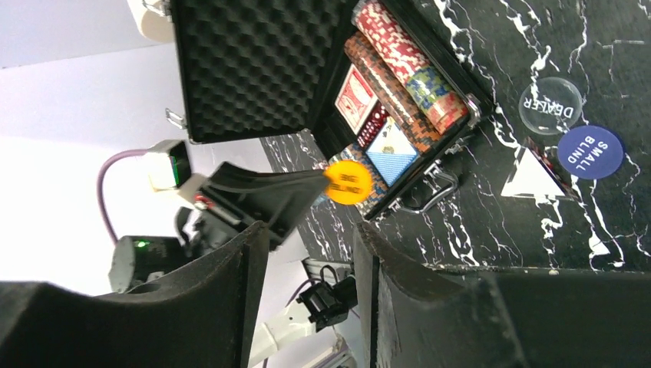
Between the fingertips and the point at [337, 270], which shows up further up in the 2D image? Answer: the fingertips
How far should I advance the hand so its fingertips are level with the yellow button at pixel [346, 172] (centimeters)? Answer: 14.0 centimeters
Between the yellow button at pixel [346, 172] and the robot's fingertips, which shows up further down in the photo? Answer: the robot's fingertips
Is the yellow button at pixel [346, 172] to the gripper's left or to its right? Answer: right
